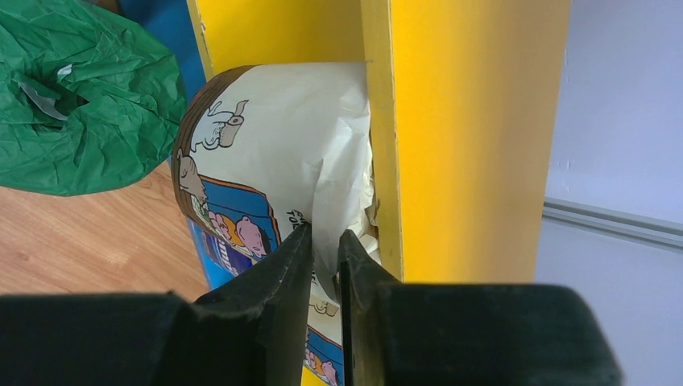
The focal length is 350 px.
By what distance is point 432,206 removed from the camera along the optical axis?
15.7cm

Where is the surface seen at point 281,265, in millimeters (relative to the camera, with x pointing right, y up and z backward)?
(-16, -21, -97)

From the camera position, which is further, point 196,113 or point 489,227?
point 489,227

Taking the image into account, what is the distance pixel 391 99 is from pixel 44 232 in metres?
0.309

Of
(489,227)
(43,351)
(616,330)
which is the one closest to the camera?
(43,351)

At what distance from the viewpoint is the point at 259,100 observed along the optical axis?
165 mm

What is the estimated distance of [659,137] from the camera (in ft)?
1.308

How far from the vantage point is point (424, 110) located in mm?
137

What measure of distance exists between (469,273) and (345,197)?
115 mm

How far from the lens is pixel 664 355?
1.722ft

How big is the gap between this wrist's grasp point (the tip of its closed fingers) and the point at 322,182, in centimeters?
2.4

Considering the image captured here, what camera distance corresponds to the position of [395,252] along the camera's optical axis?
14.7 centimetres

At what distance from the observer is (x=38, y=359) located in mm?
30

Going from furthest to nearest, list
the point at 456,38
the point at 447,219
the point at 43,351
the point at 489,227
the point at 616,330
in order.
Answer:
the point at 616,330 → the point at 489,227 → the point at 447,219 → the point at 456,38 → the point at 43,351

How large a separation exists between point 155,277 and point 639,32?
0.555 metres

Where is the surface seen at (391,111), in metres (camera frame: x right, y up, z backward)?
(0.019, 0.028, -0.123)

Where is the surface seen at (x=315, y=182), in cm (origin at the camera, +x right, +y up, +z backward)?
(-0.9, 0.3, -13.9)

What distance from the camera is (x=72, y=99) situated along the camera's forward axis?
18.2 cm

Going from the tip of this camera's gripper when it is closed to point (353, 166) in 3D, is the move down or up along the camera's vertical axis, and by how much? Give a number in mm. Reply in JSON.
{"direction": "up", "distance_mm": 27}

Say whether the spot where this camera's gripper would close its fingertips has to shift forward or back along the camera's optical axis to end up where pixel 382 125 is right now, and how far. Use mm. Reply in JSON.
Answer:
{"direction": "back", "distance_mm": 22}

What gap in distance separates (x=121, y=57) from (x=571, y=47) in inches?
18.12

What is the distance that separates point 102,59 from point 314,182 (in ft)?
0.449

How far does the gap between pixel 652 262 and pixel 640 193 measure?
107 millimetres

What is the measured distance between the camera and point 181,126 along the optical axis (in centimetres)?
19.3

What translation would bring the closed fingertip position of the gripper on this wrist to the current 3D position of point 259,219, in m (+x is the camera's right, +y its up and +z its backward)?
(-0.031, 0.004, -0.013)

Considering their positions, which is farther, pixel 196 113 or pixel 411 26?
pixel 196 113
